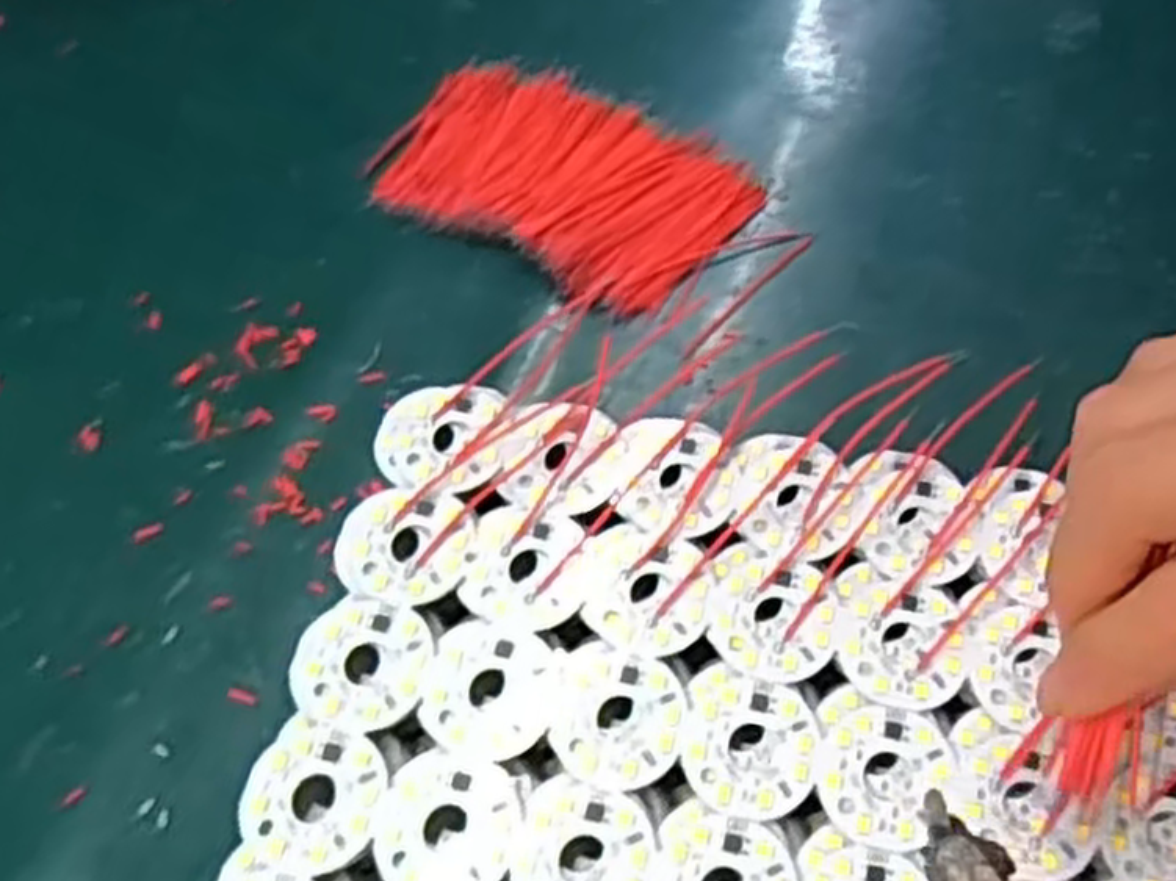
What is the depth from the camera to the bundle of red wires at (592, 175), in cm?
39.4
